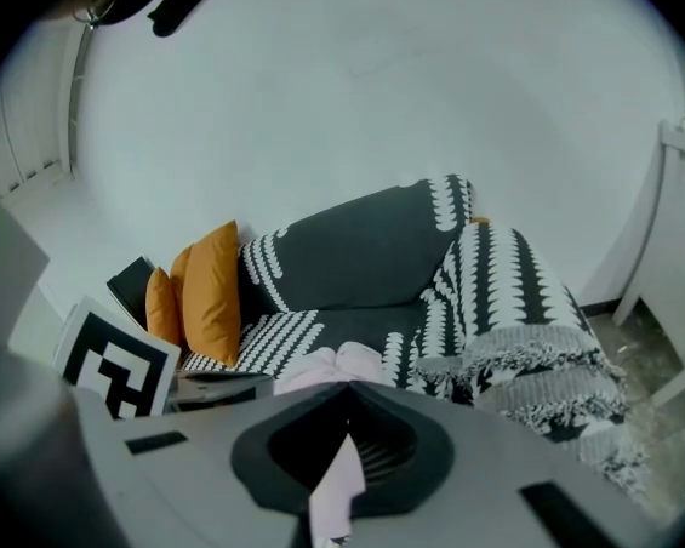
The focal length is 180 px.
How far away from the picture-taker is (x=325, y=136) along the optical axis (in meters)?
0.43

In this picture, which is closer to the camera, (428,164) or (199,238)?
(428,164)

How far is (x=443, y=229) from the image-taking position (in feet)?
1.30

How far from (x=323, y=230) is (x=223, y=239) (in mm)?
386

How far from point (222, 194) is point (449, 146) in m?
0.75

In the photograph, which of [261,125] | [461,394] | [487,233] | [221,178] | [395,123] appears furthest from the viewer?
[221,178]

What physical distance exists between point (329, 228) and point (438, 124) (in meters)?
0.39

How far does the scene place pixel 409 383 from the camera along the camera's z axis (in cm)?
31.1

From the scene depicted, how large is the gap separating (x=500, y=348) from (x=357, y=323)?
1.315 feet

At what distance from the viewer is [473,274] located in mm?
271

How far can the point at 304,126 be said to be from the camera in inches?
16.64

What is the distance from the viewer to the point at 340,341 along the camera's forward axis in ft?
1.60

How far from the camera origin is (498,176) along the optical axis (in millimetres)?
352

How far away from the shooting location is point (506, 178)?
0.35 m

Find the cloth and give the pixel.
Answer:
(331, 366)

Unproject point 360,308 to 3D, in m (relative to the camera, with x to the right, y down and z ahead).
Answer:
(0.059, 0.112, 0.584)

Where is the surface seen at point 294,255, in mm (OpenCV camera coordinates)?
(-157, -62, 585)

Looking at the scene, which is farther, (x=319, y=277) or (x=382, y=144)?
(x=319, y=277)
